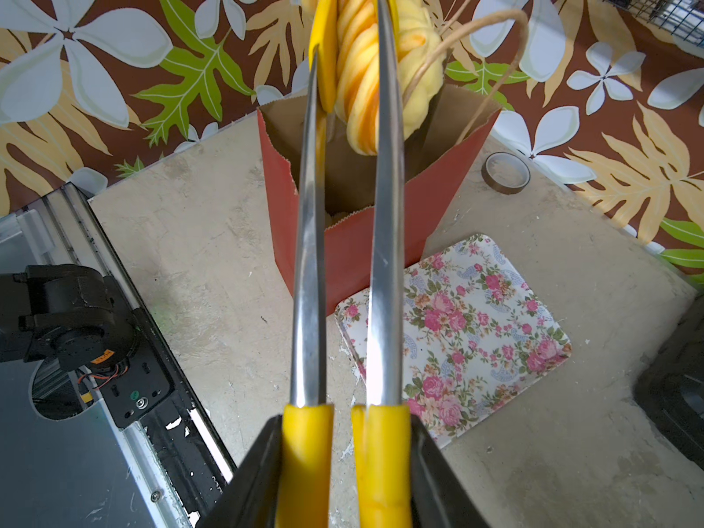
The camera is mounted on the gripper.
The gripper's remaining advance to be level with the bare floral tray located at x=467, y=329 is 29 cm.
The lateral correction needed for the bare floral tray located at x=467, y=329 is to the right.
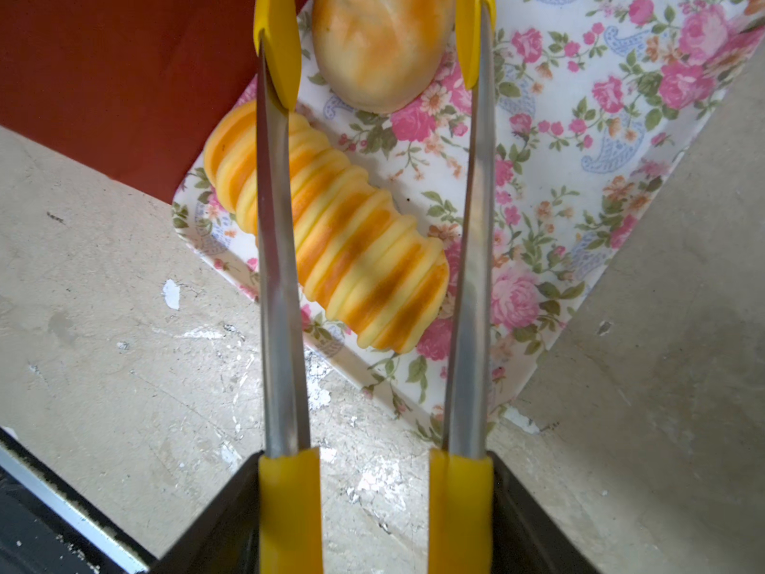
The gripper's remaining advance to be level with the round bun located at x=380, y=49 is 12 cm.
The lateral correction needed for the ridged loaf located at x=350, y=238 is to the left.
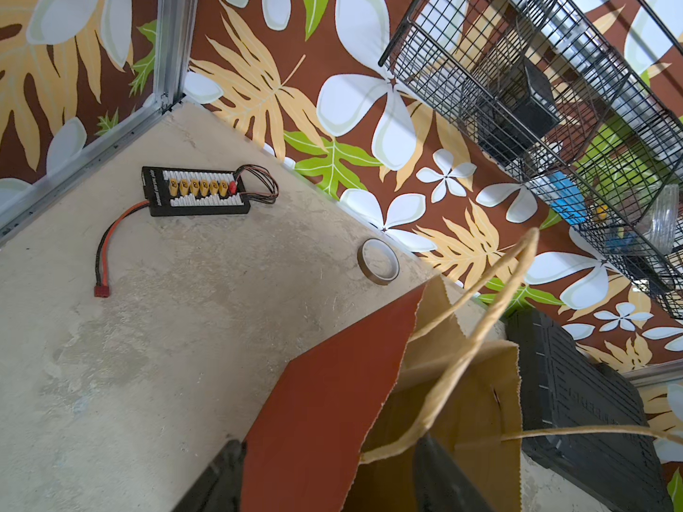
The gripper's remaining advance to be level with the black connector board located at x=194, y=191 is 40 cm.
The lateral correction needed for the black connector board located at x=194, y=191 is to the left.
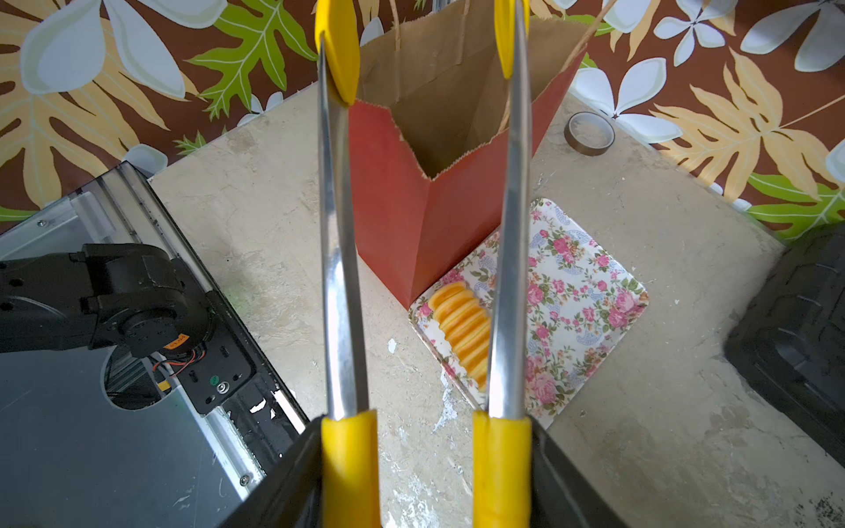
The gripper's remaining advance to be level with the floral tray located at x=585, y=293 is 31 cm.
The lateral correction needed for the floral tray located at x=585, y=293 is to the right.
